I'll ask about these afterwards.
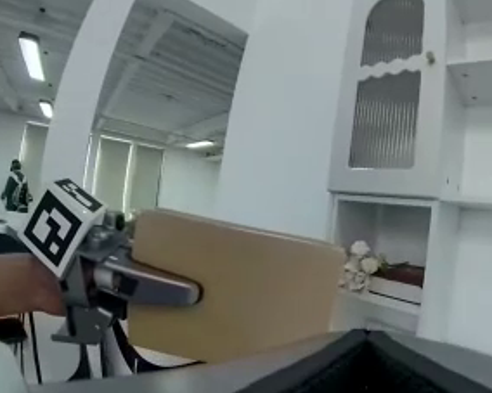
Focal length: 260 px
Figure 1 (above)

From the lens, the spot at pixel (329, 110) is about 40.0 inches away.
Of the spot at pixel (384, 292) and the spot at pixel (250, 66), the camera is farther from the spot at pixel (250, 66).
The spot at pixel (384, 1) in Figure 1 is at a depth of 22.1 inches.
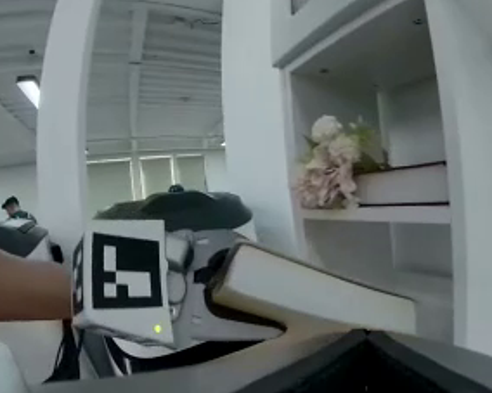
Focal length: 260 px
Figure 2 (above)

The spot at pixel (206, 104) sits 172.1 inches from the camera.
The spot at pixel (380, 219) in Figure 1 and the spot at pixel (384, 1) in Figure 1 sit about 26.2 inches from each other.
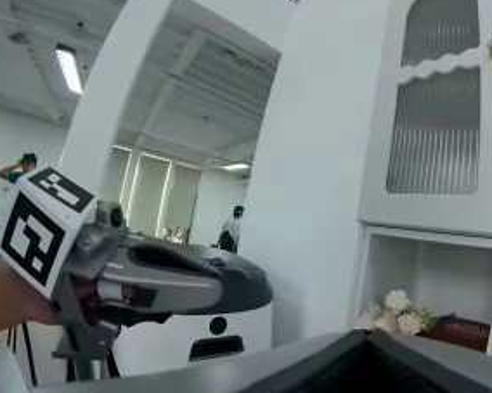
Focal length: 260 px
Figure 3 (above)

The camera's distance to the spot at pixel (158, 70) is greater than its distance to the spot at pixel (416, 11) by 90.8 inches.
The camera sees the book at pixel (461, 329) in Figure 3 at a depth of 14.0 inches.
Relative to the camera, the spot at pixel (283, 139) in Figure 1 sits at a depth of 49.3 inches.
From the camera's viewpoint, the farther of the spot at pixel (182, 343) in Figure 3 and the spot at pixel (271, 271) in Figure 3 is the spot at pixel (271, 271) in Figure 3.
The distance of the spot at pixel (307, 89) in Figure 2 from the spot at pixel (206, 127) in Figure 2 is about 212.8 inches.
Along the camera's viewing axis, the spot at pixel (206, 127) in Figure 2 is 220.9 inches out.
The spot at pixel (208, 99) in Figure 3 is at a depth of 133.8 inches.
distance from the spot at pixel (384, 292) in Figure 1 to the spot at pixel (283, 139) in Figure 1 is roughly 35.1 inches
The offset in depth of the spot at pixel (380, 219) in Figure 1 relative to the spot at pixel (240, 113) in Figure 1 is -35.3 inches.
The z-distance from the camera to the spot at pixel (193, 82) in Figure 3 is 118.6 inches.
